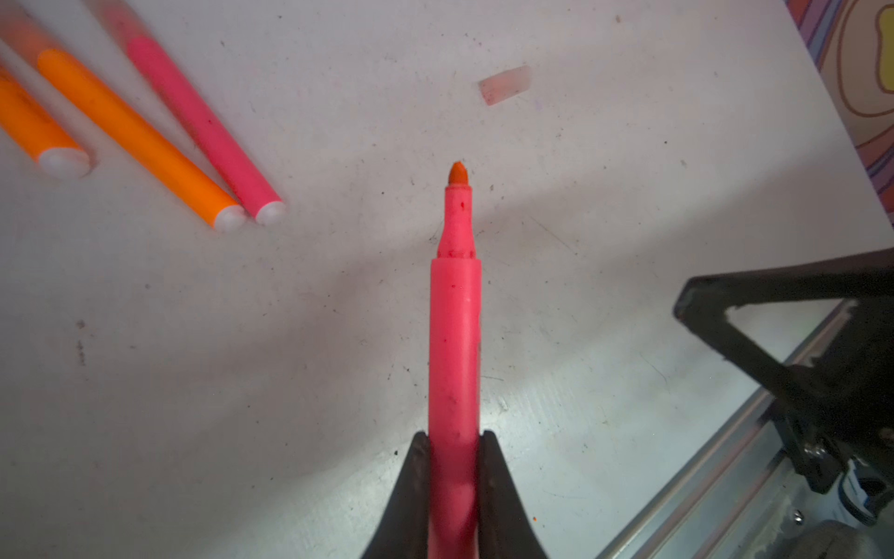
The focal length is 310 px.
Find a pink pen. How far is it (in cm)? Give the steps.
Location: (454, 330)
Endpoints: (430, 360), (479, 360)
Span in the image = 479 - 430 = 49 px
Actual span ≈ 1.4 cm
Depth = focal length * actual span / span in the image = 310 * 1.4 / 49 = 8.9 cm
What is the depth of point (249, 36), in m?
0.174
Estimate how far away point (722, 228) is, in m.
0.278
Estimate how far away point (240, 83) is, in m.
0.169
